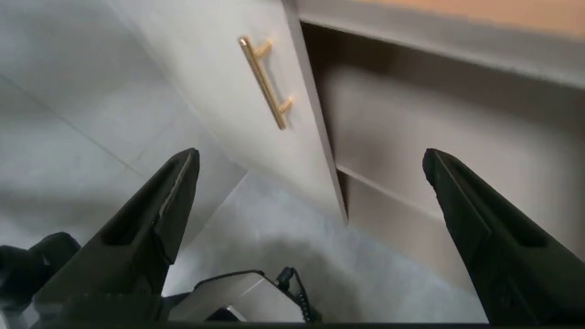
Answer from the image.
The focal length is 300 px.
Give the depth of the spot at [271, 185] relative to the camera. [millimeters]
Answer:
1023 millimeters or so.
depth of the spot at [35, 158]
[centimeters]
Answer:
It's roughly 55.6 centimeters from the lens.
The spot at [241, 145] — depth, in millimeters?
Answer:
Around 746 millimeters.
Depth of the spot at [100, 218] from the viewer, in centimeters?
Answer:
Approximately 72.2 centimeters.
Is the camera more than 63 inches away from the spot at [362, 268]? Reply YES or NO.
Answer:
NO
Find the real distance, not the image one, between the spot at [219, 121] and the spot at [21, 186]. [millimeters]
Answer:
It's about 398 millimeters.
